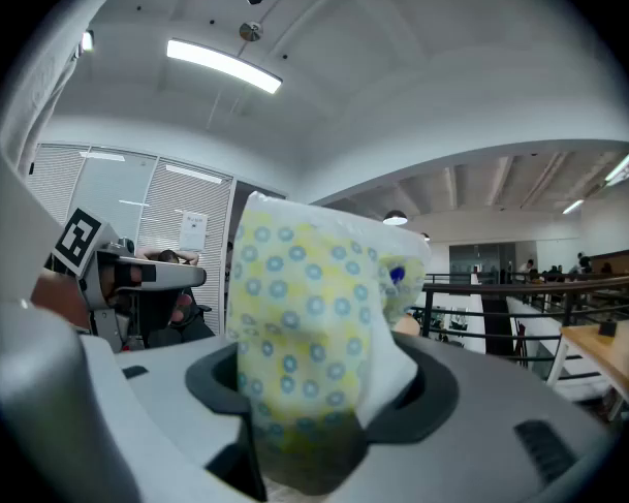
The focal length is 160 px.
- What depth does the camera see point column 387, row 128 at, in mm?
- Depth: 1292 millimeters.
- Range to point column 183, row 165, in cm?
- That's 137.6 centimeters.
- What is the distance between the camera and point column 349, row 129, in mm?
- Around 1701 millimeters.
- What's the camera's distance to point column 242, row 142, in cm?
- Estimated at 187.1 centimeters.
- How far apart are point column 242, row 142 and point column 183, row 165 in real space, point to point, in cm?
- Somewhere around 90.9 centimeters.
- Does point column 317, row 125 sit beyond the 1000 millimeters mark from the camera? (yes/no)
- Yes.
